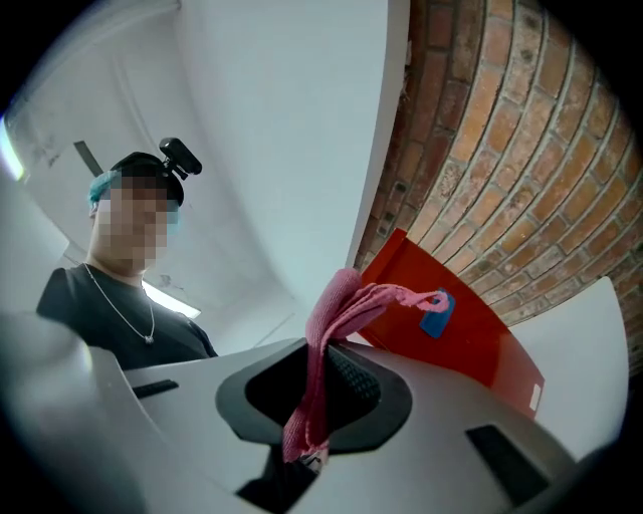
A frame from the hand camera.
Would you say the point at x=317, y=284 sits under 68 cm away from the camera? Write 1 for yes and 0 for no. 0
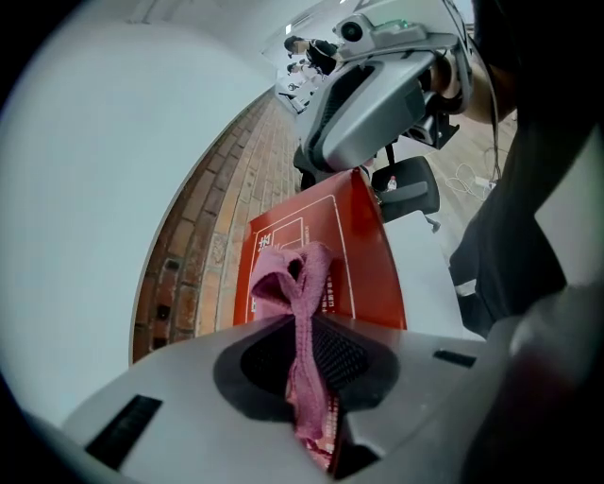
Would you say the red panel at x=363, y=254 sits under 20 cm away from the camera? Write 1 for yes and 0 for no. 1
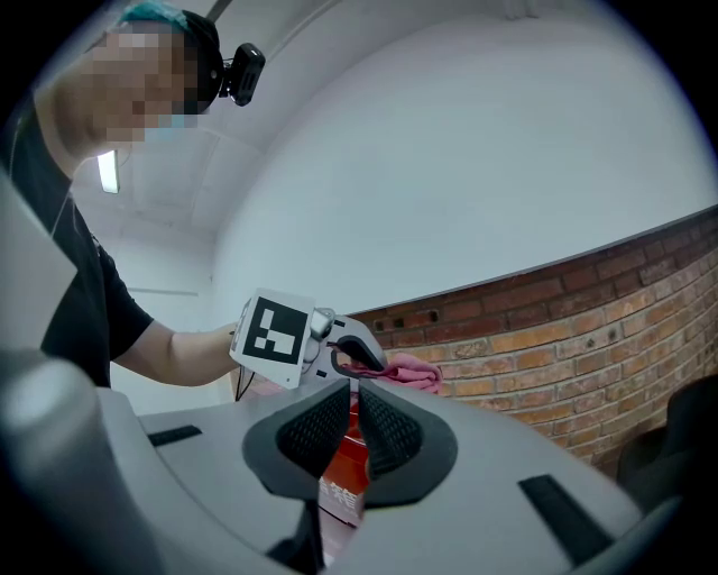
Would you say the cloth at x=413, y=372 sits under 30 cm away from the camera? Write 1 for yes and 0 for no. 1
